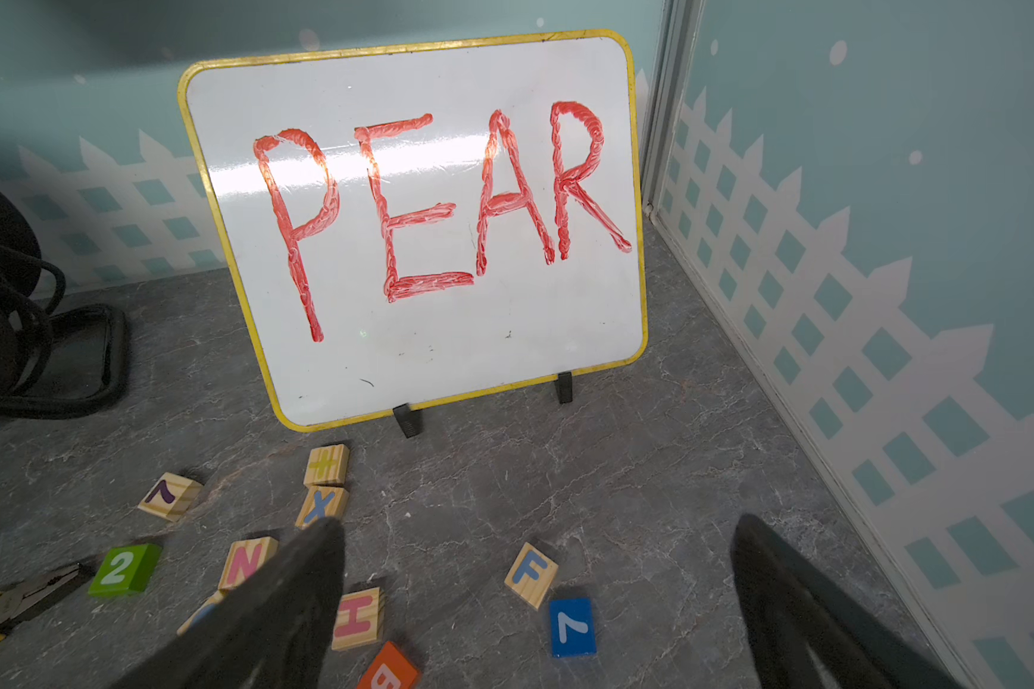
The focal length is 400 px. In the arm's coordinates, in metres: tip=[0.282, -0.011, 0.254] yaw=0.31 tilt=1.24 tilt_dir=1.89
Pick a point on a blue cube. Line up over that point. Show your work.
Blue cube: at (569, 613)
Going straight down, the gripper lands at: (551, 672)
Error right in the image ≈ 0.013 m
Error up in the image ≈ 0.028 m
Image right, in the arm's axes = (cos(yaw), sin(yaw)) = (cos(0.31), sin(0.31)) = (0.952, 0.305)
Image up, in the arm's axes = (-sin(yaw), cos(yaw)) = (-0.305, 0.952)
Move = error right × image right + error up × image up = 0.013 × (0.952, 0.305) + 0.028 × (-0.305, 0.952) = (0.004, 0.031) m
Target = tip + move = (0.282, -0.011) + (0.004, 0.031) = (0.286, 0.020) m
Length of the move = √(0.004² + 0.031²) = 0.031 m
Lined up already (within 0.02 m)? 0.031 ≥ 0.02, so no
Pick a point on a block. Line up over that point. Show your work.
Block: at (530, 578)
Going straight down, the gripper lands at: (551, 672)
Error right in the image ≈ -0.015 m
Error up in the image ≈ 0.049 m
Image right, in the arm's axes = (cos(yaw), sin(yaw)) = (cos(0.31), sin(0.31)) = (0.952, 0.305)
Image up, in the arm's axes = (-sin(yaw), cos(yaw)) = (-0.305, 0.952)
Move = error right × image right + error up × image up = -0.015 × (0.952, 0.305) + 0.049 × (-0.305, 0.952) = (-0.029, 0.042) m
Target = tip + move = (0.282, -0.011) + (-0.029, 0.042) = (0.253, 0.031) m
Length of the move = √((-0.029)² + 0.042²) = 0.051 m
Lined up already (within 0.02 m)? 0.051 ≥ 0.02, so no
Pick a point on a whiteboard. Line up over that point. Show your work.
Whiteboard: at (387, 315)
Going straight down, the gripper lands at: (551, 672)
Error right in the image ≈ -0.141 m
Error up in the image ≈ 0.218 m
Image right, in the arm's axes = (cos(yaw), sin(yaw)) = (cos(0.31), sin(0.31)) = (0.952, 0.305)
Image up, in the arm's axes = (-sin(yaw), cos(yaw)) = (-0.305, 0.952)
Move = error right × image right + error up × image up = -0.141 × (0.952, 0.305) + 0.218 × (-0.305, 0.952) = (-0.201, 0.165) m
Target = tip + move = (0.282, -0.011) + (-0.201, 0.165) = (0.081, 0.154) m
Length of the move = √((-0.201)² + 0.165²) = 0.260 m
Lined up already (within 0.02 m)? 0.260 ≥ 0.02, so no
